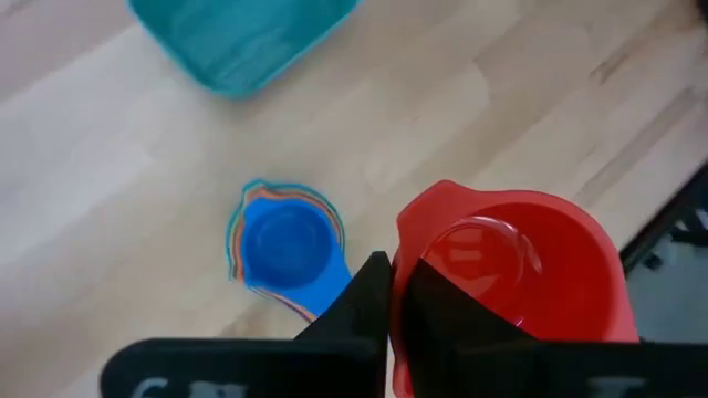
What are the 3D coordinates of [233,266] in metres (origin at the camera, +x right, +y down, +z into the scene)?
(-0.096, 0.050, 0.278)

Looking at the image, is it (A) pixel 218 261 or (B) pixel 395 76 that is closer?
(A) pixel 218 261

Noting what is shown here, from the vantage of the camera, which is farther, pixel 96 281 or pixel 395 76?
pixel 395 76

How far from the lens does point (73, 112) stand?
0.274 metres

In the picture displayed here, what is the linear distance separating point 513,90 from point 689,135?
26.7cm

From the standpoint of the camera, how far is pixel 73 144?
0.899 feet

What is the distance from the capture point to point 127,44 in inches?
11.15

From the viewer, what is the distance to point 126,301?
0.286m

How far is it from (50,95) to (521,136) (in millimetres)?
426

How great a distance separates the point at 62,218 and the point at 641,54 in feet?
2.031

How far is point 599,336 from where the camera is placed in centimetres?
10.9

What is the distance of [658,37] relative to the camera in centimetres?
43.3

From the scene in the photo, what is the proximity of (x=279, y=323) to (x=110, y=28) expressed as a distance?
0.280 m

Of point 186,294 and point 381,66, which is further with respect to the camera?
point 381,66

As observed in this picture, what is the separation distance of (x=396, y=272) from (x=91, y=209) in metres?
0.288

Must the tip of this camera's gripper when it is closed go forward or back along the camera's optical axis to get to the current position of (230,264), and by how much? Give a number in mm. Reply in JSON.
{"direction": "forward", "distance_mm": 178}

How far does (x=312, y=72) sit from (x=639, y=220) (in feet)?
1.388

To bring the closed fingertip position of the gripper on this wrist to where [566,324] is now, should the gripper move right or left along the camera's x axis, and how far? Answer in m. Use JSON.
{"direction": "right", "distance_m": 0.059}

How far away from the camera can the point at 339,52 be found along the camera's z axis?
1.081 feet

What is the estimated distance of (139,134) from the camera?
287mm

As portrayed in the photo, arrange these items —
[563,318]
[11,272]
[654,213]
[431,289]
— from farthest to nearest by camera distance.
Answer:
[654,213]
[11,272]
[563,318]
[431,289]

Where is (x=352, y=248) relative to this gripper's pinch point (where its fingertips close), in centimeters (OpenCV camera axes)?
(-1.5, 2.4, 22.9)

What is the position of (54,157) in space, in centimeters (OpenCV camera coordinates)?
(-23.1, -3.5, 27.1)

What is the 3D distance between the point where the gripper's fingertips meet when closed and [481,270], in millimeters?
41

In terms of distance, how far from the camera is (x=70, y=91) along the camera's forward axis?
0.273 m

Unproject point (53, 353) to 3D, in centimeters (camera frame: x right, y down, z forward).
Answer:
(-23.4, 11.6, 27.3)

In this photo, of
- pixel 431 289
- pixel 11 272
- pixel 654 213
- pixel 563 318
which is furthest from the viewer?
pixel 654 213
